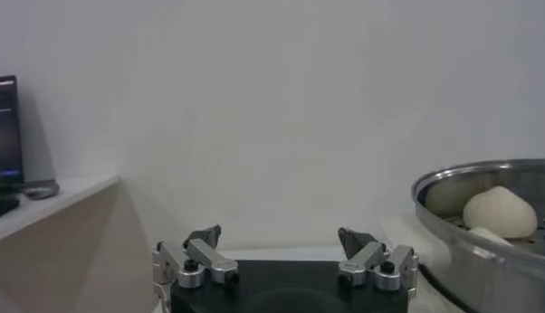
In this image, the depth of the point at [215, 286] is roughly 0.143 m.
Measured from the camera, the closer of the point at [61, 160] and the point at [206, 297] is the point at [206, 297].
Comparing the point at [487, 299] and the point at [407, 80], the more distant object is the point at [407, 80].
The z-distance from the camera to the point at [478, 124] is 0.610 m.
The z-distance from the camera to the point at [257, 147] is 0.672 m.
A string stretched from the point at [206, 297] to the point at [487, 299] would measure 0.235 m.
